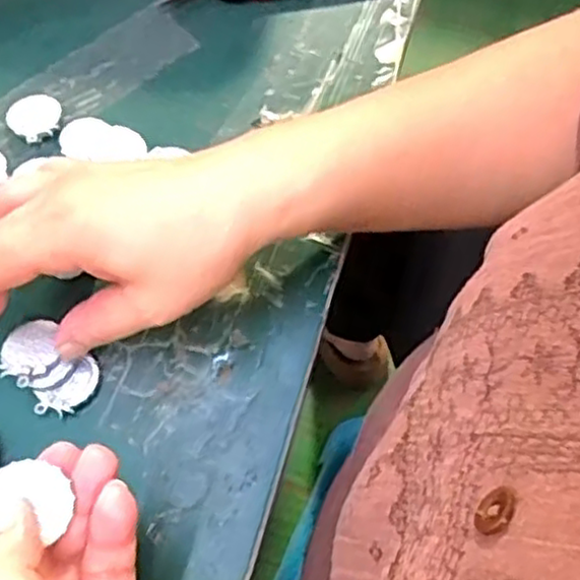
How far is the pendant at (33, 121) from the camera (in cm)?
37.5
